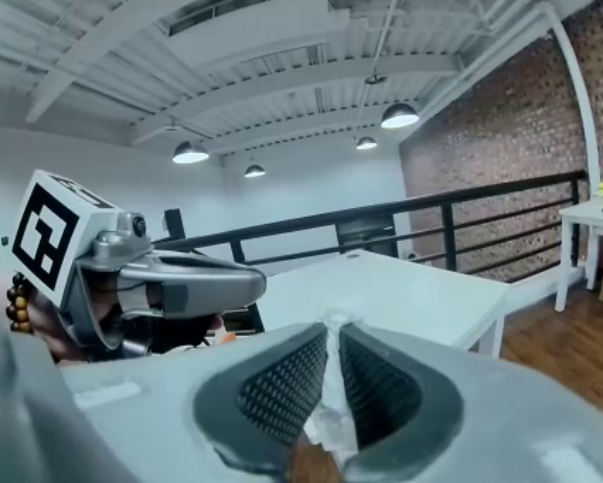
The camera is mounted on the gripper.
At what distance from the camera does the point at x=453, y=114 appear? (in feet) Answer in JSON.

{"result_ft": 9.1}

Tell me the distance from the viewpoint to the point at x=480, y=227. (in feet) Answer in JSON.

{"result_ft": 9.2}

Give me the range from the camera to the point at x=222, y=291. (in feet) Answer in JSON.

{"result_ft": 0.5}

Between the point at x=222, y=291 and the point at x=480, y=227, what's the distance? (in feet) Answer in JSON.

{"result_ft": 13.0}

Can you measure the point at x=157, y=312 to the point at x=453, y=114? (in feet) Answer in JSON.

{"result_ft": 14.4}

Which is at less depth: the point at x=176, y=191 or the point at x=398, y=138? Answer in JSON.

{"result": "point at x=176, y=191"}

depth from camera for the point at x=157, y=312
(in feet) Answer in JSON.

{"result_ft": 0.5}

